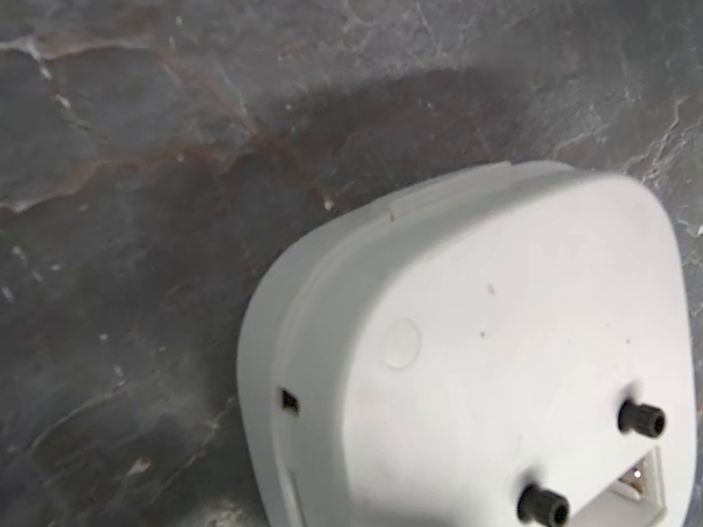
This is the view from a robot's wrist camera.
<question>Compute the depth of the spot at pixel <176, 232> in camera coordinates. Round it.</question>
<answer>4 inches</answer>
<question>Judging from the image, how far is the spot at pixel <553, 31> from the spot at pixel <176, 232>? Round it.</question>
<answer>4 inches</answer>
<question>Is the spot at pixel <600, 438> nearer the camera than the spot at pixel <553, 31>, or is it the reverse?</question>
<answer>the spot at pixel <600, 438></answer>
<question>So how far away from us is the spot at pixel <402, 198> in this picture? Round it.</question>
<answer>5 inches</answer>
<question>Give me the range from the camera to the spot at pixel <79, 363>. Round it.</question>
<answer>4 inches</answer>
